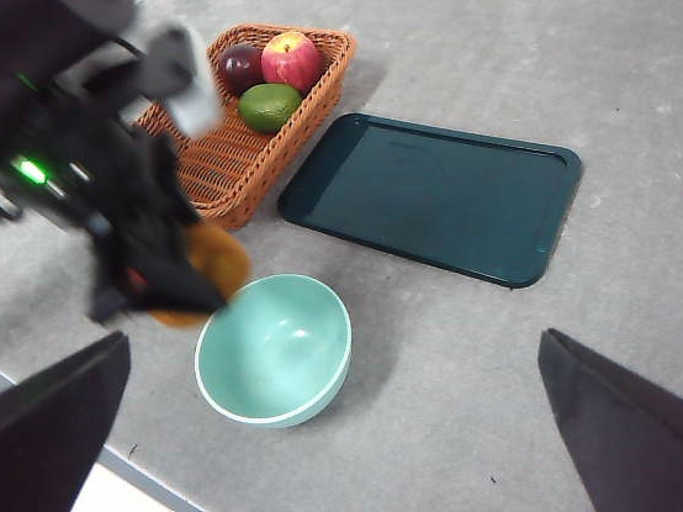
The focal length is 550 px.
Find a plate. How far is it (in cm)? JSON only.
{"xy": [429, 199], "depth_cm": 53.5}
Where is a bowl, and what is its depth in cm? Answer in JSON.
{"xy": [274, 346], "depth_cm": 46.4}
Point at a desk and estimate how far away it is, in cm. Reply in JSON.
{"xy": [620, 68], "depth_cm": 59.6}
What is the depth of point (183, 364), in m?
0.483
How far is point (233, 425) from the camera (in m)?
0.438
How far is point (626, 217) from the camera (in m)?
0.477
